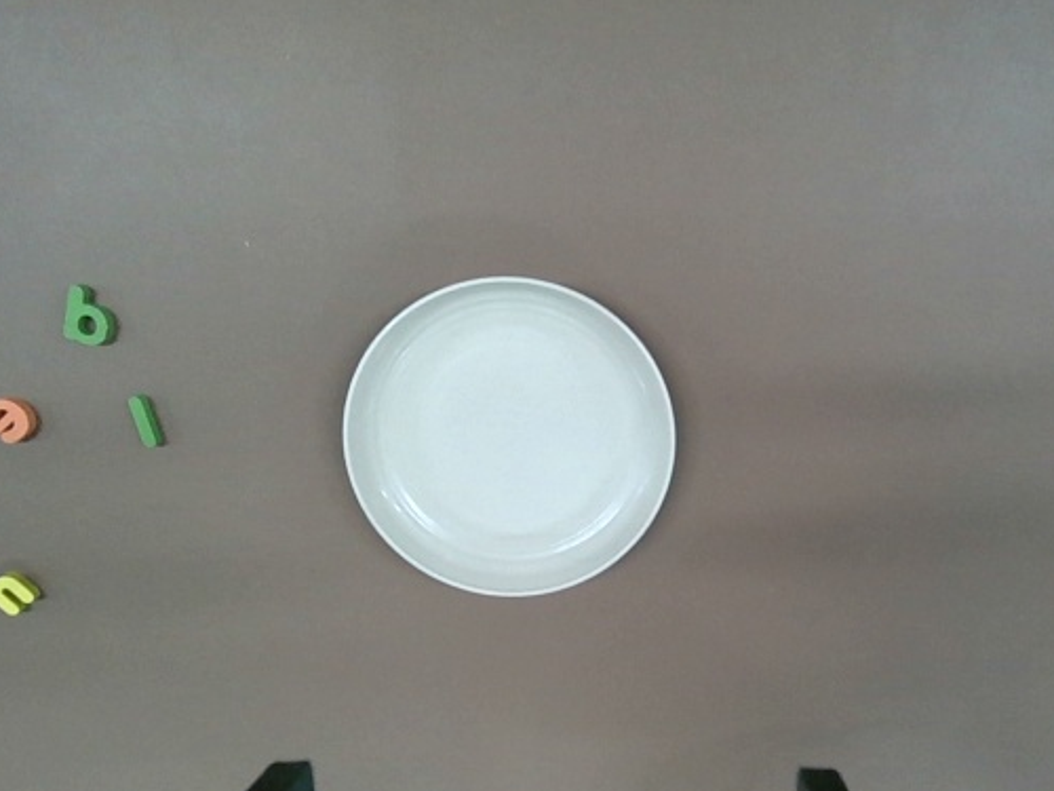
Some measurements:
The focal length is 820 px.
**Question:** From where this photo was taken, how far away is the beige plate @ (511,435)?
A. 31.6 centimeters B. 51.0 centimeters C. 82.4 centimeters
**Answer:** B

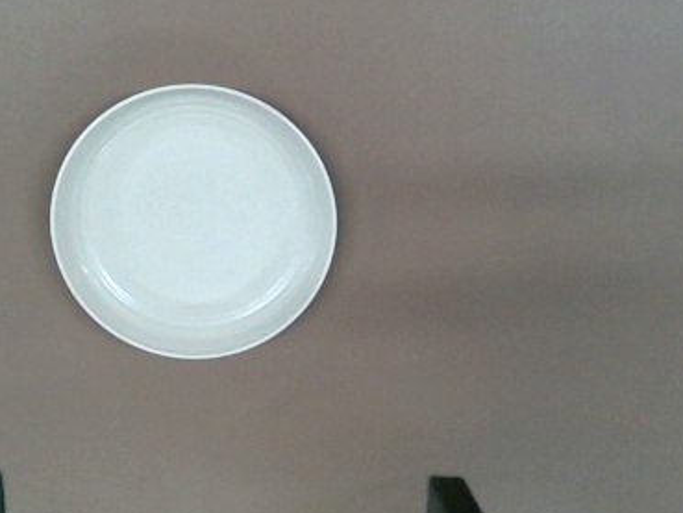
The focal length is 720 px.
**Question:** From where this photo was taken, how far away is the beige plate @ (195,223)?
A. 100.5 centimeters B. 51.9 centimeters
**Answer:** B

